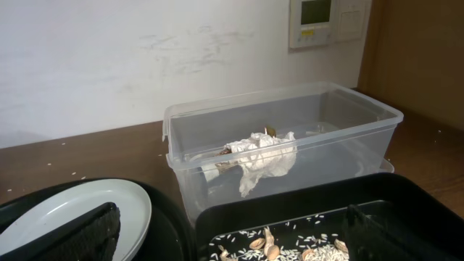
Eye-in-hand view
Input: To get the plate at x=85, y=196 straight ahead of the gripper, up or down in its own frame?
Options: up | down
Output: down
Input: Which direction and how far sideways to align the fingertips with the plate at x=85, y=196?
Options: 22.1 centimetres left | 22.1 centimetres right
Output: 22.1 centimetres left
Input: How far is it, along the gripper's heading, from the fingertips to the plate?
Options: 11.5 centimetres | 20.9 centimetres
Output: 20.9 centimetres
